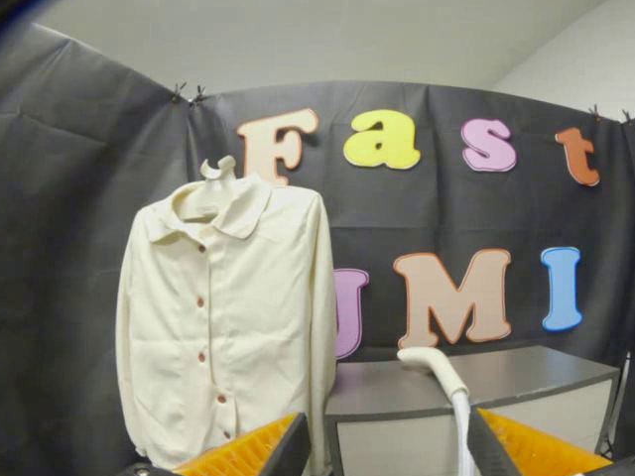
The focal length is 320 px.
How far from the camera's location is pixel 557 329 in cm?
72.3

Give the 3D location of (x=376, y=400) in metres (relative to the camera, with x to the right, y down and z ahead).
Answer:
(0.081, 0.290, 0.434)

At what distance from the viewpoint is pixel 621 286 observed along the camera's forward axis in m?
0.660

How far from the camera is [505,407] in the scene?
0.347m

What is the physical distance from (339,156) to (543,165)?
0.667 m

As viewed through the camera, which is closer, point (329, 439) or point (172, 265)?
point (329, 439)

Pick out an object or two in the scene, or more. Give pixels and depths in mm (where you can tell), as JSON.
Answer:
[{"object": "pale hanger", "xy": [219, 173]}, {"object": "cream button-front shirt", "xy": [227, 328], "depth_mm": 479}, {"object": "grey desk", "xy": [527, 378], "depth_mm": 415}]

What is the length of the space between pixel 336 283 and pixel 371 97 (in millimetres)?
714

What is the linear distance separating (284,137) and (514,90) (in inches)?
67.99

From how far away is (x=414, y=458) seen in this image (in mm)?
354

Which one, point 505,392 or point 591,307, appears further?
point 591,307

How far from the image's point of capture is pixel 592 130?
32.60 inches

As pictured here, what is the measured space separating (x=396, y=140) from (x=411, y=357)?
2.371 ft

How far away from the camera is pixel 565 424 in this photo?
31.6 centimetres

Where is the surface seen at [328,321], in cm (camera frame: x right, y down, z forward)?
(1.5, 15.4, 50.3)

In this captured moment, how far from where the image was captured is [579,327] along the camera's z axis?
2.323 ft

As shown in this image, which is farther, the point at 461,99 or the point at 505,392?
the point at 461,99

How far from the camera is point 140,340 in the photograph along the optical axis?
0.493 meters
